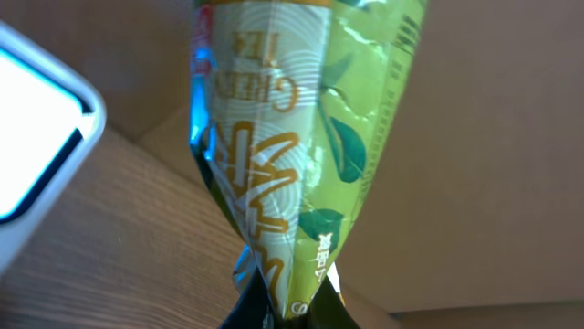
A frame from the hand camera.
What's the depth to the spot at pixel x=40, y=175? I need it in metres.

Roughly 0.161 m.

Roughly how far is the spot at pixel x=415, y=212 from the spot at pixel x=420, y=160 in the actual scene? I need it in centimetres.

I get 10.0 cm.

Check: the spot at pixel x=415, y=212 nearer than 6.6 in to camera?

No

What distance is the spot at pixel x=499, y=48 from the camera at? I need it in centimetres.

Maybe 20.5 cm.

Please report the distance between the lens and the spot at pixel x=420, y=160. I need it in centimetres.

30.0 cm or so.

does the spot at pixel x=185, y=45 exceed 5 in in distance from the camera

Yes

